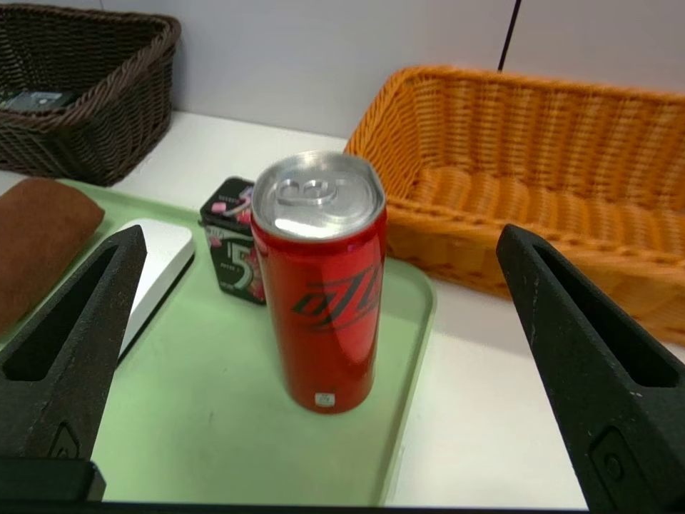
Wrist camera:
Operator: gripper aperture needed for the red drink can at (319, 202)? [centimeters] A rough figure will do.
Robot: In reality, the red drink can at (319, 202) is 5 centimeters wide.
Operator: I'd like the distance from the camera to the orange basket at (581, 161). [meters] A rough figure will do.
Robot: Measured from the camera, the orange basket at (581, 161) is 0.37 meters away.
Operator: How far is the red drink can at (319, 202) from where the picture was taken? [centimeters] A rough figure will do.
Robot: From the viewpoint of this photo, the red drink can at (319, 202) is 18 centimeters away.
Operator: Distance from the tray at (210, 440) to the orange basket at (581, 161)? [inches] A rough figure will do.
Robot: Between the orange basket at (581, 161) and the tray at (210, 440), the distance is 14 inches.
